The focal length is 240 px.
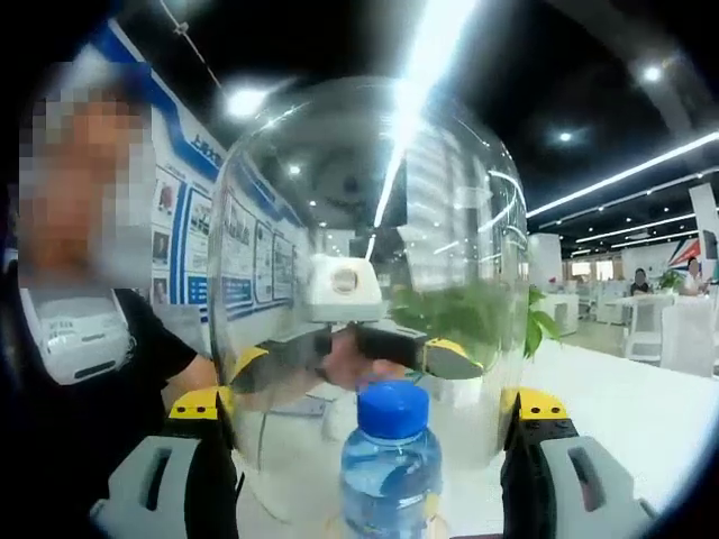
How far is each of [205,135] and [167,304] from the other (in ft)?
5.260

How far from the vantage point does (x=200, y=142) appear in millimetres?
1531

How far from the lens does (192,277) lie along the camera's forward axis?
1.685m

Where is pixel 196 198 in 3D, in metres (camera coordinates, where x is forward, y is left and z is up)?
(1.651, 1.562, 0.715)

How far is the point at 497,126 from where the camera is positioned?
2.036 meters

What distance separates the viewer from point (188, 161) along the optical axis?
1425 millimetres

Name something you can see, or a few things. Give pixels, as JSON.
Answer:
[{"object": "white table", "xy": [630, 392]}, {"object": "Mizone bottle", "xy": [391, 466]}, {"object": "tall clear glass dome cover", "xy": [291, 191]}, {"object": "dark shirt", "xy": [96, 432]}, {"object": "green plant", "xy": [479, 314]}]

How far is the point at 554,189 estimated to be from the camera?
9.147ft

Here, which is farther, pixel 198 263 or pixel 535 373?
pixel 198 263

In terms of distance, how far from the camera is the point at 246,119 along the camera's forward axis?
198.5 cm

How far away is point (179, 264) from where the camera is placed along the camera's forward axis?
1.494m

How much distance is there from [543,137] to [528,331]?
294.0cm

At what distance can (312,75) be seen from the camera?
1.597 m

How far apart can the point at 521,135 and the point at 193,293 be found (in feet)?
12.586

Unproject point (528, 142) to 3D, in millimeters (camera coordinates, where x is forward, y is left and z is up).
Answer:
(2079, -1955, 1657)

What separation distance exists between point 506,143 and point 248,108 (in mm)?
3000
